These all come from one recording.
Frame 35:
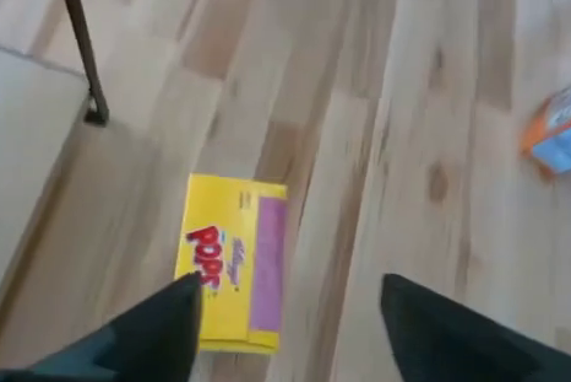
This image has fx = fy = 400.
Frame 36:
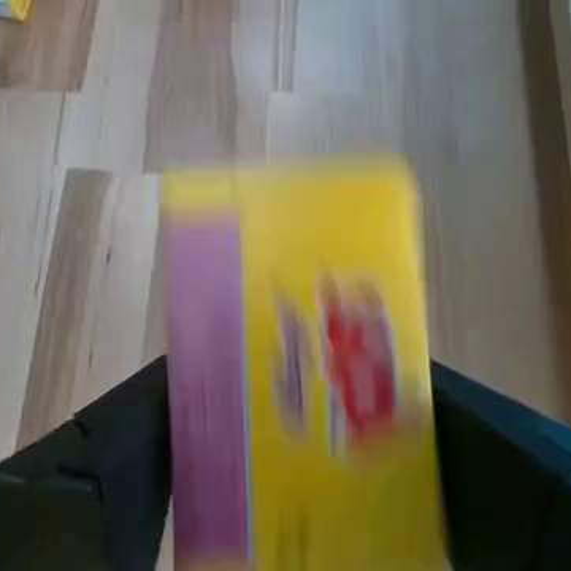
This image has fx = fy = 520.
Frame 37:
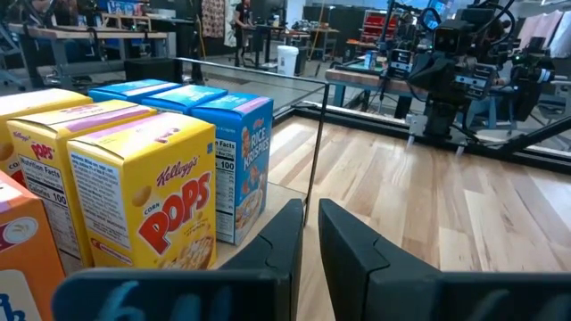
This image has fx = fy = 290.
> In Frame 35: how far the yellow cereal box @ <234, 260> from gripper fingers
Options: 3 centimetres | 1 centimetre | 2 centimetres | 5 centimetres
5 centimetres
